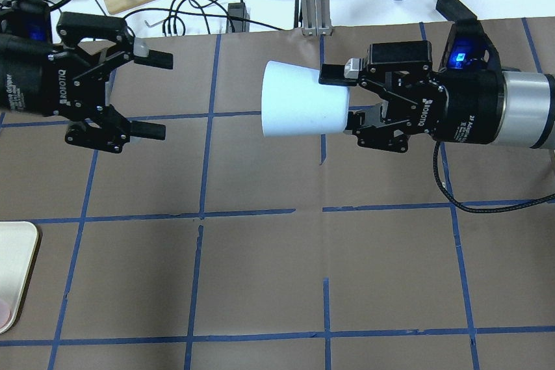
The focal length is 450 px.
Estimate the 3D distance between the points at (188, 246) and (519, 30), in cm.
87.4
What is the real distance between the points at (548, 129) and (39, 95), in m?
0.491
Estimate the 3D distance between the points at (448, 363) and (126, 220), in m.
0.656
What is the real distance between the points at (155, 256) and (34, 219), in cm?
27.2
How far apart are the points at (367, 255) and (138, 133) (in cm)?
46.9
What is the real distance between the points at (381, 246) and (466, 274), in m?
0.158
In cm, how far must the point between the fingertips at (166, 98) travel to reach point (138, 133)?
5.3
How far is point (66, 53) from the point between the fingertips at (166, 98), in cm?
10.3
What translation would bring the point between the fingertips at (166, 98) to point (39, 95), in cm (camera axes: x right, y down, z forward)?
-9.9, 1.5, -6.8
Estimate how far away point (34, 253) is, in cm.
87.6
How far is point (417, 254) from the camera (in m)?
0.835
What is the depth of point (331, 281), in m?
0.825
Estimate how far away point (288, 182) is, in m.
0.911
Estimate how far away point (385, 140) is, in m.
0.521
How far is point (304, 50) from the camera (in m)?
1.048
